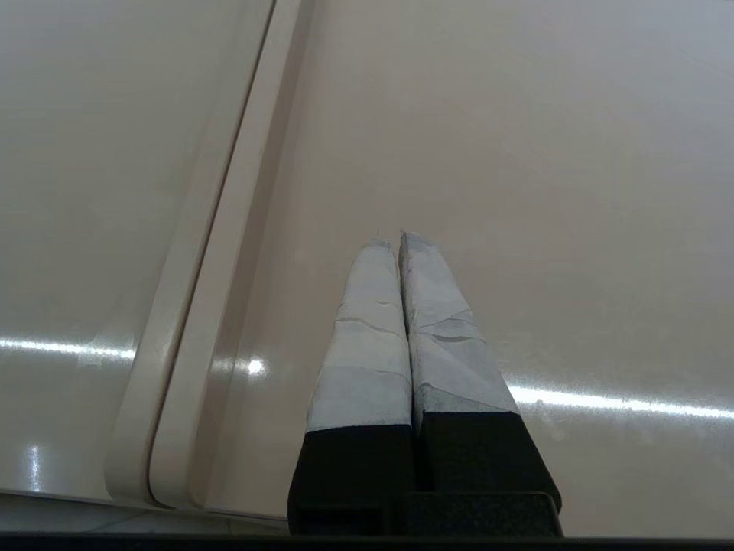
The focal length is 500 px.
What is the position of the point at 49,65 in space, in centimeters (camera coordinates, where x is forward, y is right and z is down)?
(31.9, -20.9, -13.8)

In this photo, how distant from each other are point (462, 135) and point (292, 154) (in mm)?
98

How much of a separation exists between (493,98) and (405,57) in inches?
2.46

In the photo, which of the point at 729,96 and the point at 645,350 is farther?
the point at 729,96

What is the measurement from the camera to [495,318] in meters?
0.236

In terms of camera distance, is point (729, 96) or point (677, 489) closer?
point (677, 489)

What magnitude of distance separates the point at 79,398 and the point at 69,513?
4.9cm

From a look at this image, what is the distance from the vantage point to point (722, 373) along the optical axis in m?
0.222

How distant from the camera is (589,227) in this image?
0.257m

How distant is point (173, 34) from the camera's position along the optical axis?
1.086 feet

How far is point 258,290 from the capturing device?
245 millimetres

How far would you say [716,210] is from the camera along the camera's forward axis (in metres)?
0.262

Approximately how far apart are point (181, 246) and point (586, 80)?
25.7cm

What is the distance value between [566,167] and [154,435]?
0.243 meters

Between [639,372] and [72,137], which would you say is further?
[72,137]

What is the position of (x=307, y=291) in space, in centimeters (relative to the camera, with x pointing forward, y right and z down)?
(24.5, -2.9, 0.8)

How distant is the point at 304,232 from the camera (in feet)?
0.848

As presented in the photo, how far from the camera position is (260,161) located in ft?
0.845

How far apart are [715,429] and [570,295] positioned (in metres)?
0.080

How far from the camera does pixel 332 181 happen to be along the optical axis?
0.272 meters

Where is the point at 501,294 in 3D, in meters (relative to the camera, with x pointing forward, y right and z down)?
(0.242, 0.065, 0.009)
